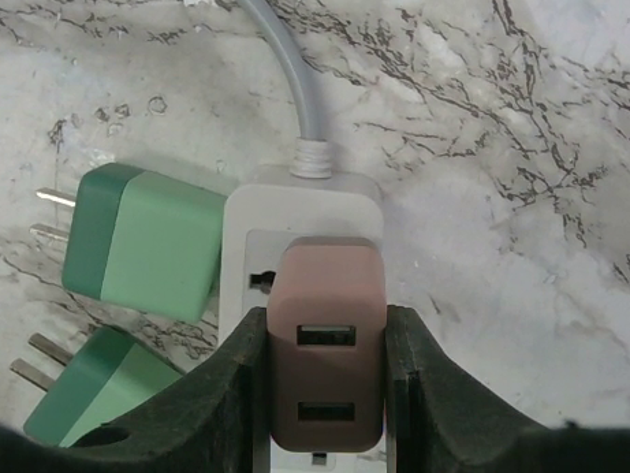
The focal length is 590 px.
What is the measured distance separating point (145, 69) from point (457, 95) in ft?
0.34

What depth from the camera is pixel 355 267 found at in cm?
13.7

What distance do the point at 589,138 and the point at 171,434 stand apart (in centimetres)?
17.6

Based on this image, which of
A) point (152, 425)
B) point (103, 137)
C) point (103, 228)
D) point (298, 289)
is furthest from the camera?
point (103, 137)

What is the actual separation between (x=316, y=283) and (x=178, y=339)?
11.3 cm

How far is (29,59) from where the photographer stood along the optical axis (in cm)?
20.0

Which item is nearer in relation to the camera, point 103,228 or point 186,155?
point 103,228

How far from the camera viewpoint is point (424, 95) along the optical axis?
0.643ft

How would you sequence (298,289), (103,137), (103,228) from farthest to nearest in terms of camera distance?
(103,137)
(103,228)
(298,289)

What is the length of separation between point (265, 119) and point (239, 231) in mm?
44

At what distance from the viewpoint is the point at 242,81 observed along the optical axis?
19.8 centimetres

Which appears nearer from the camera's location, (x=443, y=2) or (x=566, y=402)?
(x=443, y=2)

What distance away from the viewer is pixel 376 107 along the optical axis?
0.20 m

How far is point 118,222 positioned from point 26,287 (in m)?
0.06

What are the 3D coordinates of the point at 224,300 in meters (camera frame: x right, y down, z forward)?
(-0.027, 0.020, 0.185)

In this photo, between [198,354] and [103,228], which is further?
[198,354]

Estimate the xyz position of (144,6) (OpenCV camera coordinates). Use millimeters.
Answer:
(-54, -73, 194)

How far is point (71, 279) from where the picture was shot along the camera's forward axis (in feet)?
0.63

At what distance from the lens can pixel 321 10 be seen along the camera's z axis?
19.1 cm

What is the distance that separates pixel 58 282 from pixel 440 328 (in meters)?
0.14

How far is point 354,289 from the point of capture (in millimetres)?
126

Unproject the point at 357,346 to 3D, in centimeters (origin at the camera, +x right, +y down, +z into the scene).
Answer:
(0.9, 2.3, 12.5)

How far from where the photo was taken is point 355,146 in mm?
202
